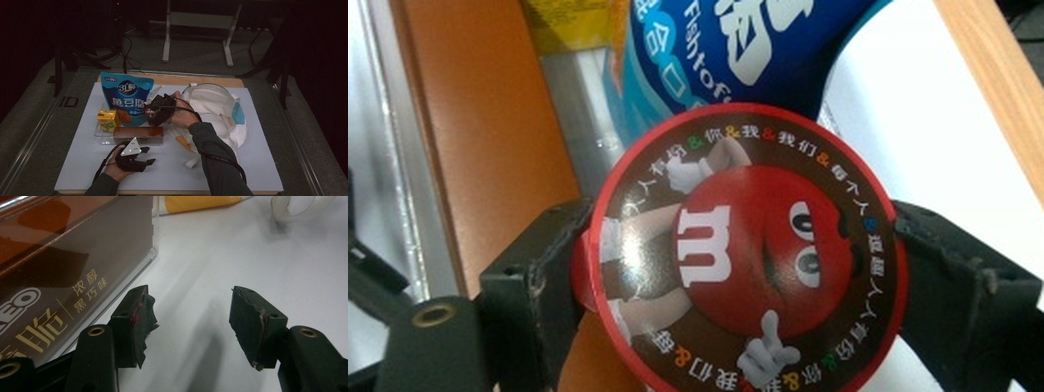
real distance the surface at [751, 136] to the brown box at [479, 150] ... 11 cm
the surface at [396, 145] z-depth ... 13 cm
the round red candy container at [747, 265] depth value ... 8 cm
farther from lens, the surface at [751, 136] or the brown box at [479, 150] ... the brown box at [479, 150]
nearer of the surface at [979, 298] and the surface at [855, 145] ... the surface at [979, 298]
